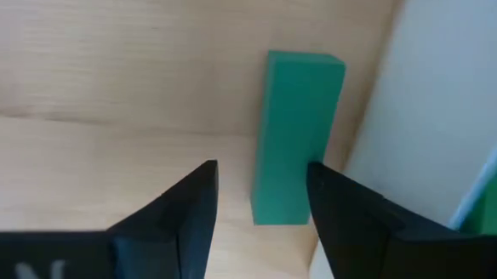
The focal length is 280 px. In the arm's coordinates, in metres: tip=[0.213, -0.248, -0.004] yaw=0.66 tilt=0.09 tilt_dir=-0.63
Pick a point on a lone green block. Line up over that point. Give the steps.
Lone green block: at (296, 133)
Where the gripper would land: (268, 170)
Gap right in the image ≈ 0.009 m
Gap up in the image ≈ 0.017 m
Image right, in the arm's axes = (cos(yaw), sin(yaw)) = (cos(0.66), sin(0.66)) = (0.790, 0.613)
Image up, in the arm's axes = (-sin(yaw), cos(yaw)) = (-0.613, 0.790)
Move = gap right × image right + gap up × image up = 0.009 × (0.790, 0.613) + 0.017 × (-0.613, 0.790) = (-0.003, 0.019) m
Target = tip + move = (0.213, -0.248) + (-0.003, 0.019) = (0.210, -0.229) m
Length of the move = √((-0.003)² + 0.019²) = 0.019 m
Lined up to begin with (within 0.02 m)? 0.019 < 0.02, so yes
